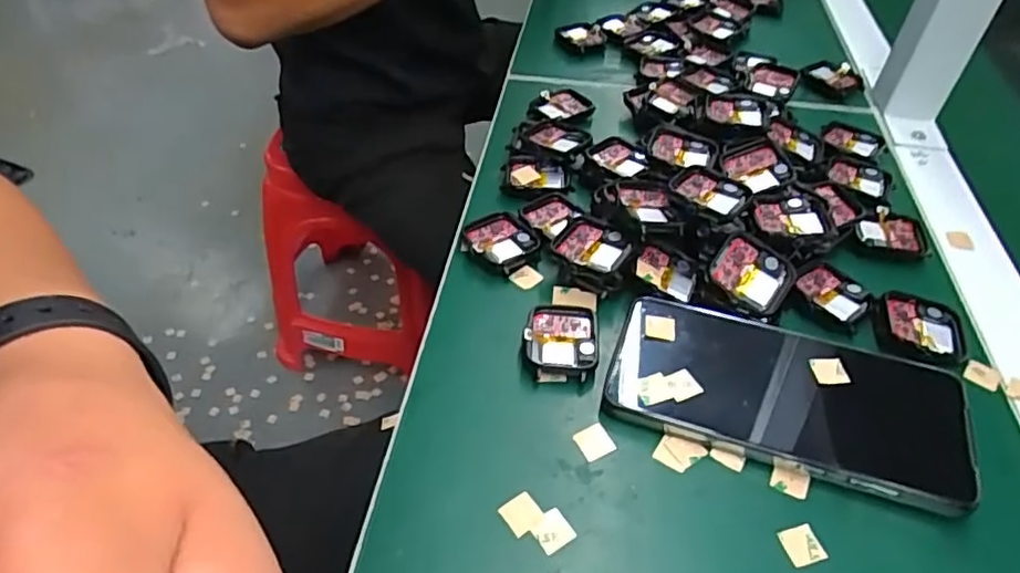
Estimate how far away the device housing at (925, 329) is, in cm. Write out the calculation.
Edge pixels: (874, 318), (964, 343)
True size: about 5.0 cm
Size in the image = sqrt((964 - 874)^2 + (343 - 318)^2) = 93 px
Focal length: about 660 px
Distance = focal length * true size / size in the image = 660 * 5.0 / 93 = 35.5 cm
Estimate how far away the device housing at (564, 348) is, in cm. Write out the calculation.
Edge pixels: (560, 305), (560, 382)
True size: about 4.0 cm
Size in the image = 382 - 305 = 77 px
Distance = focal length * true size / size in the image = 660 * 4.0 / 77 = 34.3 cm
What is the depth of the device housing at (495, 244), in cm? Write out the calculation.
Edge pixels: (474, 221), (526, 264)
True size: about 4.1 cm
Size in the image = sqrt((526 - 474)^2 + (264 - 221)^2) = 67 px
Distance = focal length * true size / size in the image = 660 * 4.1 / 67 = 40.4 cm
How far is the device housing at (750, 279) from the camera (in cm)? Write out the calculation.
Edge pixels: (716, 253), (785, 297)
True size: about 4.5 cm
Size in the image = sqrt((785 - 716)^2 + (297 - 253)^2) = 82 px
Distance = focal length * true size / size in the image = 660 * 4.5 / 82 = 36.2 cm
